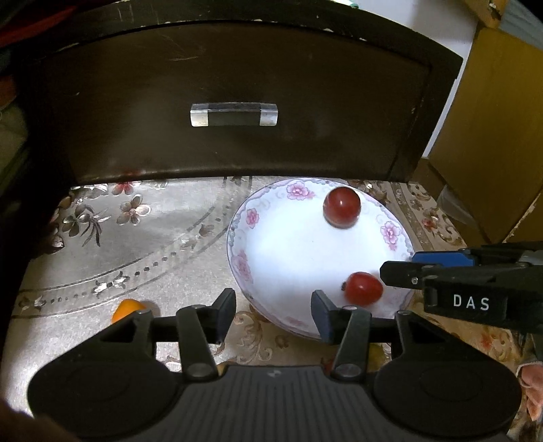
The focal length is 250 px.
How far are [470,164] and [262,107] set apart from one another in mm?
745

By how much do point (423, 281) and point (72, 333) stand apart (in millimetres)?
275

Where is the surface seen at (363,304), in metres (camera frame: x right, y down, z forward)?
(0.077, 0.058, 0.201)

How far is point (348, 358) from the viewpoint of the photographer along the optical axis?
65 mm

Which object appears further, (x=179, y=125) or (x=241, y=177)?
(x=241, y=177)

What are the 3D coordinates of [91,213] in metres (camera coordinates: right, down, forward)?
(-0.223, -0.028, 0.250)

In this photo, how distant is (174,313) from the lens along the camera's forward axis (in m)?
0.198

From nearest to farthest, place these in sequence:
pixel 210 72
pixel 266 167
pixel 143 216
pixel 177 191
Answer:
pixel 210 72, pixel 143 216, pixel 177 191, pixel 266 167

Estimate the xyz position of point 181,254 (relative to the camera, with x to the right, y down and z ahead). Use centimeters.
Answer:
(-9.0, 1.9, 23.7)

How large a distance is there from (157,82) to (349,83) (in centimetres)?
20.2

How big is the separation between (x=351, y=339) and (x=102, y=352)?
80 mm

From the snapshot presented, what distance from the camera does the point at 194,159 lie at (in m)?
0.285

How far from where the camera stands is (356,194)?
0.253 metres

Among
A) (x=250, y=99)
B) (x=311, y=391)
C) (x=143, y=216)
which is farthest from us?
(x=143, y=216)

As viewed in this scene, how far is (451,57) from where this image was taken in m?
0.190

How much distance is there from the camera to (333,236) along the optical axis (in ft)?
0.863

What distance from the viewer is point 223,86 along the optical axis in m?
0.221

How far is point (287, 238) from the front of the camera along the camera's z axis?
0.836ft

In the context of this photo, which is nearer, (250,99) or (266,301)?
(266,301)

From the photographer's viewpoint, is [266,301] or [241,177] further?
[241,177]

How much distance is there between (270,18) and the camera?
16.8cm

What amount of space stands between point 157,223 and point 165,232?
16mm

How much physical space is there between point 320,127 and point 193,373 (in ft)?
0.924
